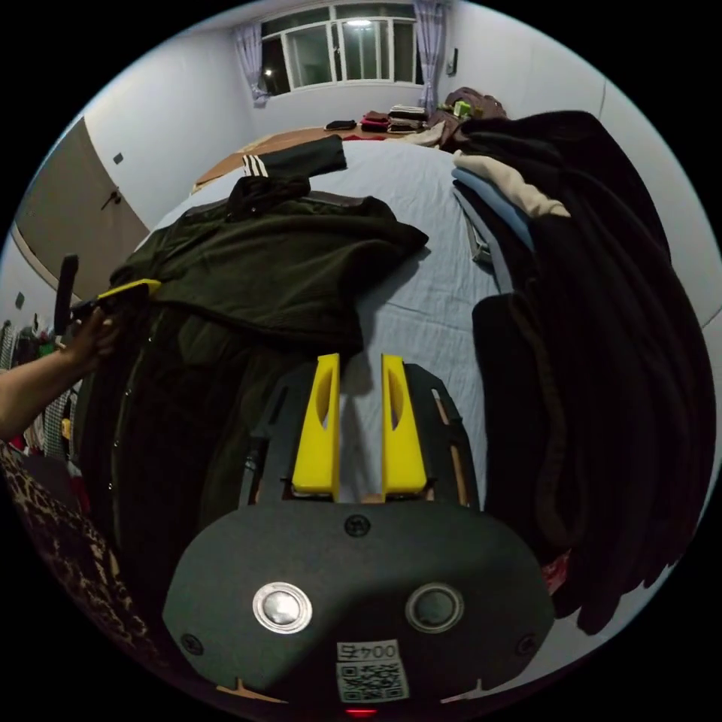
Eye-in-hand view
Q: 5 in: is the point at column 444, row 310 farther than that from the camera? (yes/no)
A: yes
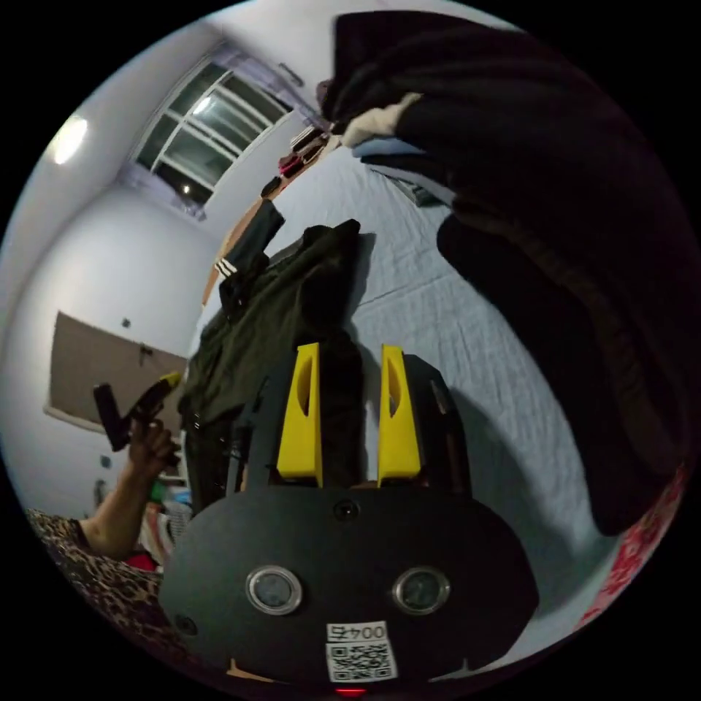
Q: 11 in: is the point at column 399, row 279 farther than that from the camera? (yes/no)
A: no
